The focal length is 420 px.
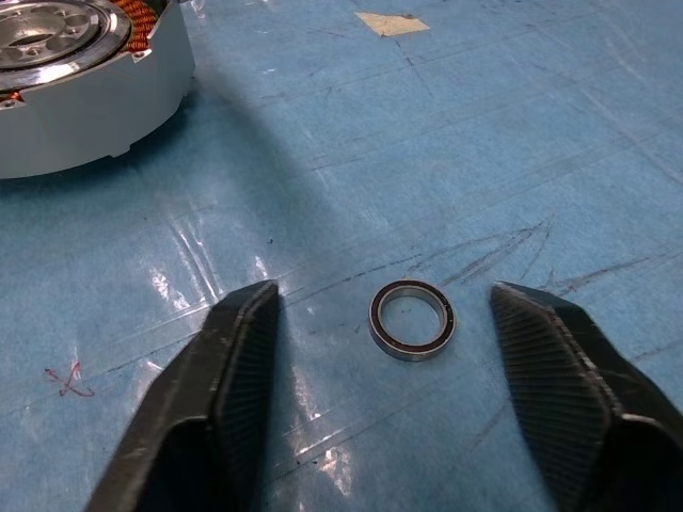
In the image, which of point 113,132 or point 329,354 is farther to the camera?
point 113,132

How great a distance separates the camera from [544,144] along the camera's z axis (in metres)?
0.143

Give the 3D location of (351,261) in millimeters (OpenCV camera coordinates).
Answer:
(3, 1, 114)

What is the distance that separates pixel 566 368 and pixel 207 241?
0.300 feet

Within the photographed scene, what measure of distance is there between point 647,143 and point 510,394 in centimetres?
11.0

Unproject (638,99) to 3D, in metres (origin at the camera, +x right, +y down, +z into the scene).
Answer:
(0.113, -0.061, 0.158)

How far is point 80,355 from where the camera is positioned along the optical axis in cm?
9.7

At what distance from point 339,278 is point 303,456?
0.044 m

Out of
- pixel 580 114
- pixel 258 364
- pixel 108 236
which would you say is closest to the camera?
pixel 258 364

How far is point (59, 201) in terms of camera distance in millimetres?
126

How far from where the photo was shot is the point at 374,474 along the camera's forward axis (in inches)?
3.31

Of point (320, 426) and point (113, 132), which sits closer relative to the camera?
point (320, 426)

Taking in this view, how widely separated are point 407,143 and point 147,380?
0.105 meters

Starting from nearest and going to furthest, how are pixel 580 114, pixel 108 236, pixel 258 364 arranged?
pixel 258 364 → pixel 108 236 → pixel 580 114

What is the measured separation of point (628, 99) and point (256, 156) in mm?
141

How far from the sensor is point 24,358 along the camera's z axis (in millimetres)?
97

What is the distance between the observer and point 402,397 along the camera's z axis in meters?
0.093

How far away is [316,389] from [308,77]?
0.123 m

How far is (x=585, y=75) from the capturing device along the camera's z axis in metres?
0.168

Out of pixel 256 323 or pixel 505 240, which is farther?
pixel 505 240

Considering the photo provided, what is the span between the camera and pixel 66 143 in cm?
11.5

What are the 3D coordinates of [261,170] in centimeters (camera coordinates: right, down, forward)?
(-2.5, -2.8, 13.4)

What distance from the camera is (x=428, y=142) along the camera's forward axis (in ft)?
0.468
